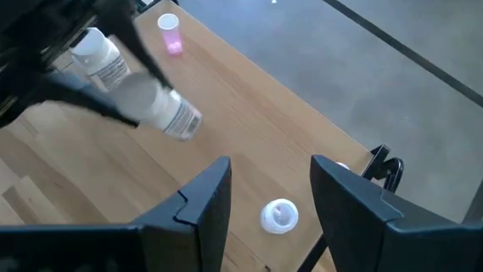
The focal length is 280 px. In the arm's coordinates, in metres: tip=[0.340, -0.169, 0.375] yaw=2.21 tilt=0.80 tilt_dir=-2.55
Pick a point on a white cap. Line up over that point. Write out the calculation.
White cap: pixel (278, 215)
Where the gripper would land: (248, 222)
Error right in the image ≈ 0.026 m
Error up in the image ≈ 0.000 m
Image right, in the arm's axes = (cos(yaw), sin(yaw)) = (cos(2.21), sin(2.21)) = (-0.597, 0.803)
Image up, in the arm's axes = (-sin(yaw), cos(yaw)) = (-0.803, -0.597)
Move = error right × image right + error up × image up = 0.026 × (-0.597, 0.803) + 0.000 × (-0.803, -0.597) = (-0.016, 0.021) m
Target = tip + move = (0.340, -0.169) + (-0.016, 0.021) = (0.324, -0.148) m
Length of the move = √((-0.016)² + 0.021²) = 0.026 m
Lined up already (within 0.02 m)? 0.026 ≥ 0.02, so no
